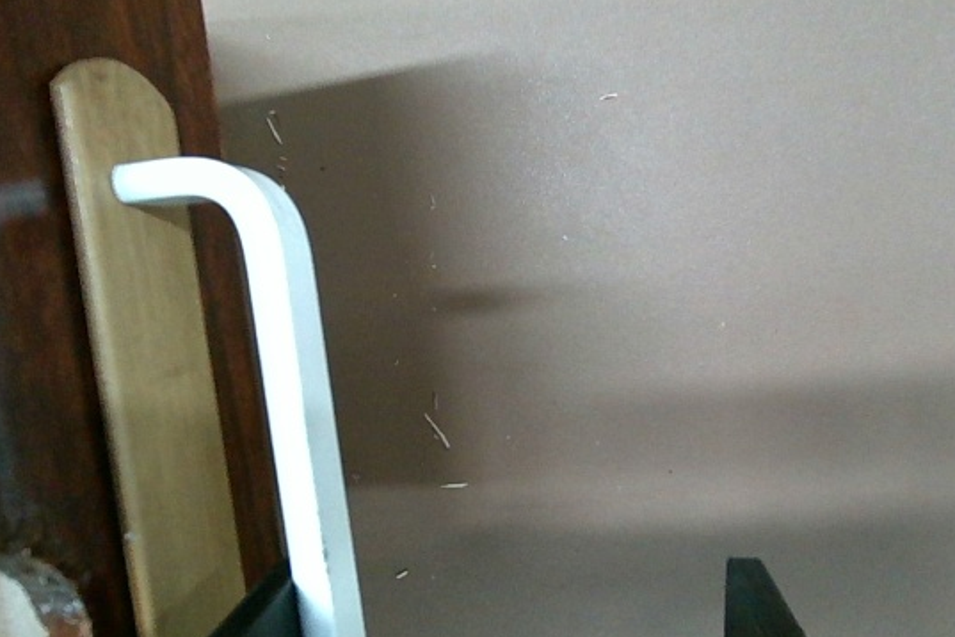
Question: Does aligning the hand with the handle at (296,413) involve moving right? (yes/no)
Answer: No

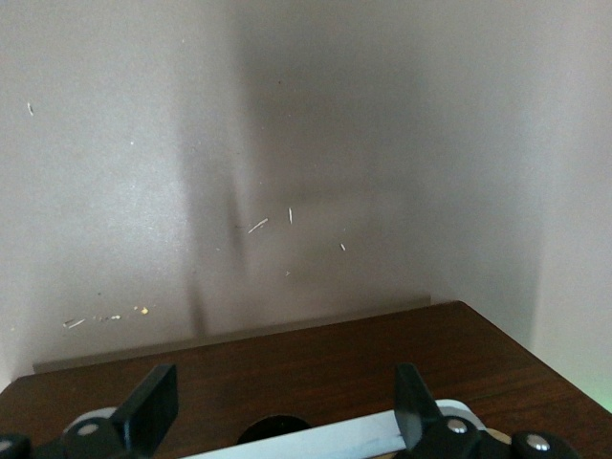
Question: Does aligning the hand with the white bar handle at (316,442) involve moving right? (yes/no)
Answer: Yes

